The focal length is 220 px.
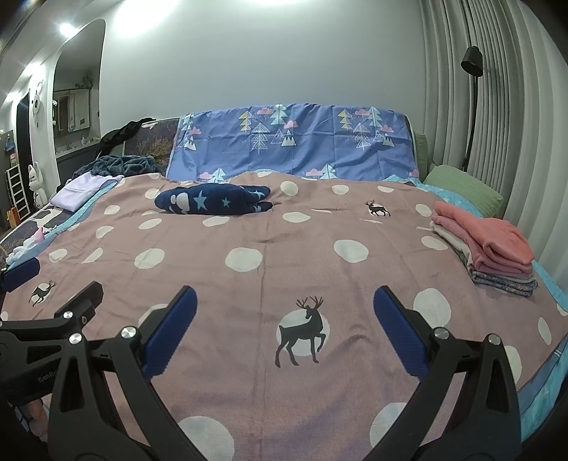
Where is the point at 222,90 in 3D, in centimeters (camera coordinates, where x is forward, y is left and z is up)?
(123.2, 42.1, 89.8)

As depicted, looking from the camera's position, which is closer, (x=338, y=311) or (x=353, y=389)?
(x=353, y=389)

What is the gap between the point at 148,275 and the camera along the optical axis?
1.112 ft

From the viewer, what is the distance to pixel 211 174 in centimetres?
114.9

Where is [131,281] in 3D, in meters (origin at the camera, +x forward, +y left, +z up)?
(0.319, 0.282, -0.106)

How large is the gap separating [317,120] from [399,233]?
95.5 cm

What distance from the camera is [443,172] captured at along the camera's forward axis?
0.994 meters

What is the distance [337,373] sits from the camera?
0.200 m

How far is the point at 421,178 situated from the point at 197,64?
68.56 inches

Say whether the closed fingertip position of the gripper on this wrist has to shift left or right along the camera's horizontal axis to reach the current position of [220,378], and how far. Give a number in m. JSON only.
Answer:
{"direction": "left", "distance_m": 0.073}

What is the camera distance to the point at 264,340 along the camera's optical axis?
9.72 inches

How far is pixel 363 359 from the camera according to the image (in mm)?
211

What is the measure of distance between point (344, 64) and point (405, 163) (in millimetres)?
787

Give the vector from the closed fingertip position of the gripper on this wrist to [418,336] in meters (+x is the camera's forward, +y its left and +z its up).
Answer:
(-0.066, -0.049, -0.006)

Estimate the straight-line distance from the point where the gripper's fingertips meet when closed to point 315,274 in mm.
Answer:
232

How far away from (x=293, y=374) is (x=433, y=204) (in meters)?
0.815

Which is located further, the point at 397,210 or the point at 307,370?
the point at 397,210

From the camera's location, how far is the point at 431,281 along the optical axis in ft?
1.001

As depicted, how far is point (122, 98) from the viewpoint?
122.7 centimetres

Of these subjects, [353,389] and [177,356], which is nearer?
[353,389]

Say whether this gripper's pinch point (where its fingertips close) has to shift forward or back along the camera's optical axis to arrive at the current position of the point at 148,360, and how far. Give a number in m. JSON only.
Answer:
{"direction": "back", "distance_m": 0.073}

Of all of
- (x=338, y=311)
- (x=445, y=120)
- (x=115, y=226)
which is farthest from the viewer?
(x=445, y=120)

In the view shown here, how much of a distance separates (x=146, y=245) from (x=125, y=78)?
5.891 feet

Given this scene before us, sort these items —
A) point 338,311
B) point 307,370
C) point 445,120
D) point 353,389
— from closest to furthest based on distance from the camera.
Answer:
point 353,389 < point 307,370 < point 338,311 < point 445,120

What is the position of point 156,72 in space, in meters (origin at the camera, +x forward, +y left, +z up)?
(1.162, 0.989, 1.166)

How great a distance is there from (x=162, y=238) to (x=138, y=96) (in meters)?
1.577

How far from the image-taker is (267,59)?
1154mm
